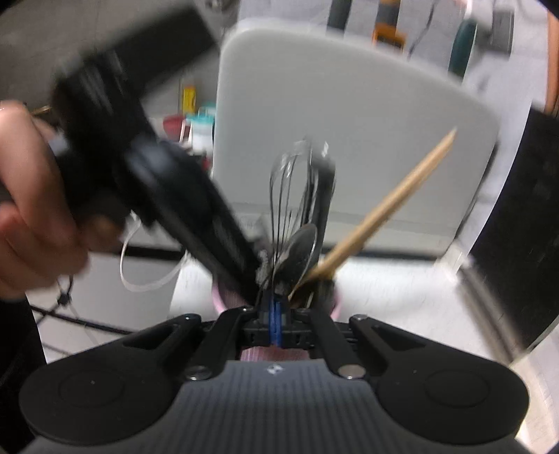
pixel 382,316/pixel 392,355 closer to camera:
Pixel 392,355.
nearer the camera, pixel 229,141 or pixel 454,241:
Pixel 229,141.
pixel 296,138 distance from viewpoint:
26cm.
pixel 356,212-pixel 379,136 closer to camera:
Pixel 379,136.
